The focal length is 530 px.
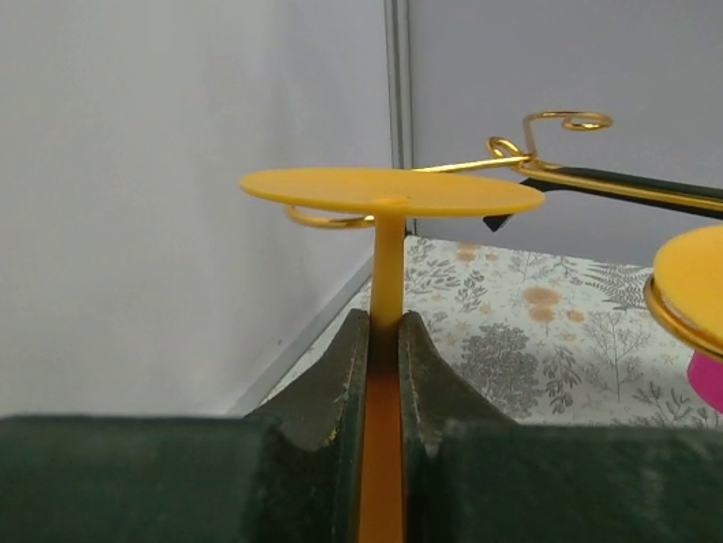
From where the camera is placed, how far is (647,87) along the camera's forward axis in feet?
2.173

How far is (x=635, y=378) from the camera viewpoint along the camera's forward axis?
0.512 metres

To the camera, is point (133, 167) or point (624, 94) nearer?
point (133, 167)

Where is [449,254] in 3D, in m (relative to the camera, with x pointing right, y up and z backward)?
(0.130, 0.025, -0.773)

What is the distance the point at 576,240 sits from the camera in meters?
0.798

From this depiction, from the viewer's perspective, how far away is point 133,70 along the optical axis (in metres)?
0.377

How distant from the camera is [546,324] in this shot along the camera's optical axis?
605mm

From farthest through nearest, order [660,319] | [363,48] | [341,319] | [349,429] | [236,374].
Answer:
[363,48]
[341,319]
[236,374]
[660,319]
[349,429]

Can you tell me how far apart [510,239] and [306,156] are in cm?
39.3

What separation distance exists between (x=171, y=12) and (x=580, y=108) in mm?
544

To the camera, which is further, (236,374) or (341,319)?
(341,319)

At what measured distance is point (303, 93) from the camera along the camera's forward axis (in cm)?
58.0

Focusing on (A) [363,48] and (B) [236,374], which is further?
(A) [363,48]

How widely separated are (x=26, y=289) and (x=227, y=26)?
26.8 centimetres

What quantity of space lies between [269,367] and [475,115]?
1.541ft

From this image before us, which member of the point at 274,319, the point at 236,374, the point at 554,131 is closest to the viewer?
the point at 236,374

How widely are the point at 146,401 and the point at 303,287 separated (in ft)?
0.804

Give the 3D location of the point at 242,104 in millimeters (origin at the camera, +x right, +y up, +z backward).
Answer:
(-109, 153, -489)

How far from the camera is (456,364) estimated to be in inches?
21.85

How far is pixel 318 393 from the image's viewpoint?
89 mm

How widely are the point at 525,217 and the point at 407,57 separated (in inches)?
11.88

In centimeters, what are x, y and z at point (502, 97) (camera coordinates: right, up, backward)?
(20.3, 25.0, -74.6)

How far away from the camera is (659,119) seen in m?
0.674
